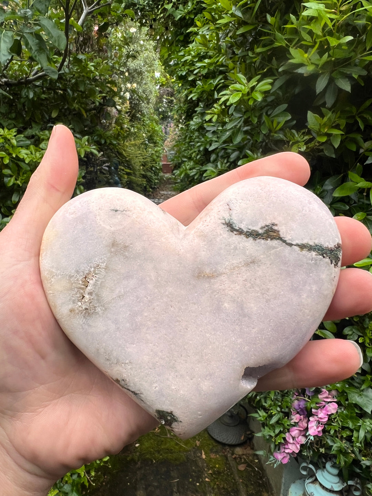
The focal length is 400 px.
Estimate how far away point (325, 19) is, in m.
0.169
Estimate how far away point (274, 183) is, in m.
0.162
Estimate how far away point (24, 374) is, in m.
0.164
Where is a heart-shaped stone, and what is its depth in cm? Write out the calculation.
Position in the image: (191, 291)
Edges: (52, 306), (338, 274)
Size in pixels = √((338 - 52)² + (306 - 274)²) = 288 px
True size ≈ 11.2 cm
Distance = focal length · true size / size in pixels = 400 · 11.2 / 288 = 15.6 cm
